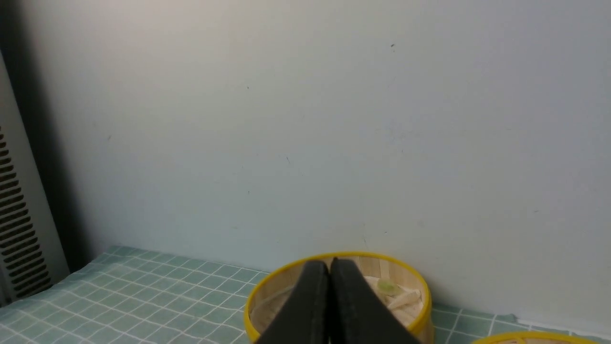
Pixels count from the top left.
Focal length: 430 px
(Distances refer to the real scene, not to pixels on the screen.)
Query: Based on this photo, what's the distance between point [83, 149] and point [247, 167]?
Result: ~496 millimetres.
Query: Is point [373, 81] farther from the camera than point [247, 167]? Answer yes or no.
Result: No.
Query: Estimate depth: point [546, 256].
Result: ~580 millimetres.
